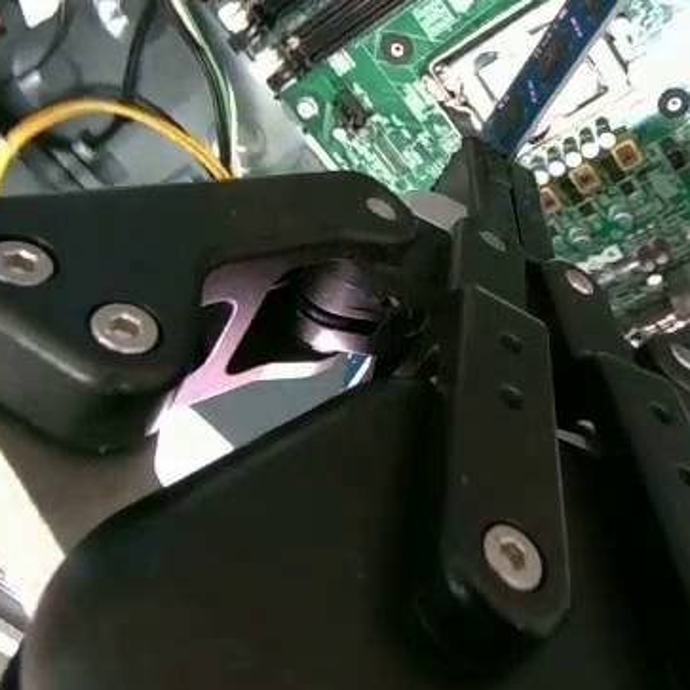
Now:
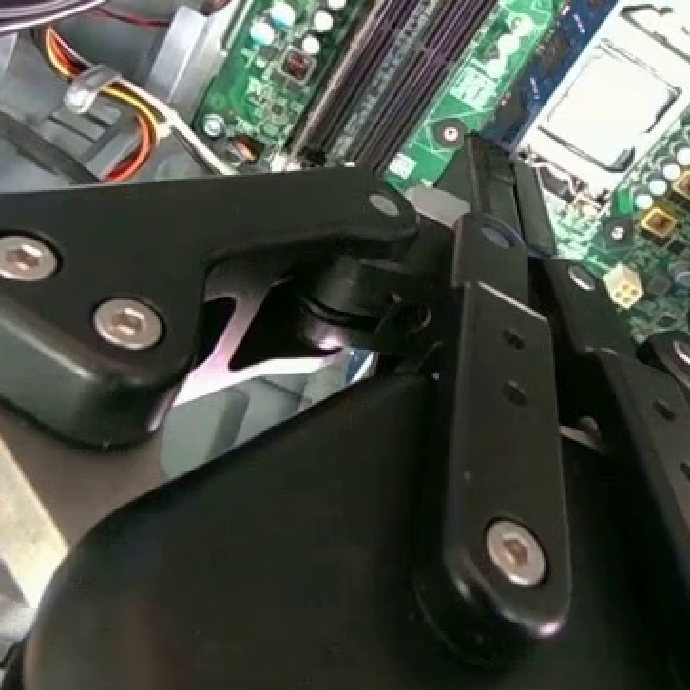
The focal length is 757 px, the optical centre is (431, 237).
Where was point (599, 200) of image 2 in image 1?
hidden
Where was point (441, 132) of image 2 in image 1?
[389, 44]
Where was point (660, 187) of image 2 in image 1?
[558, 170]
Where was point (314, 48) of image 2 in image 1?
out of view
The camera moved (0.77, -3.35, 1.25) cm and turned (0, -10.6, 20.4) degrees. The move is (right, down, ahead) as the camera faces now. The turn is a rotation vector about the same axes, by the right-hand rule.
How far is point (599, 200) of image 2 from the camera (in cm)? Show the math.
In image 1: hidden, so can't triangulate
Estimated depth: about 27.7 cm
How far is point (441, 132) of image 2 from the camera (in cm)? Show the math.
In image 1: (389, 44)
Lens distortion: small
Corrected for the turn = (389, 44) rotated by (0, 10.6, -20.4) degrees = (462, 46)
Parallax in y = 46 - 132 = -86 px
Pixels from centre = 46 - 237 = -191 px
Depth = (focal length * move down - pixels from centre * move ahead) / parallax = (757 * (-3.35) - (-191) * 1.25) / (-86) = (-2535.95 - (-238.75)) / (-86) = -2297.2 / (-86) = 26.7 cm
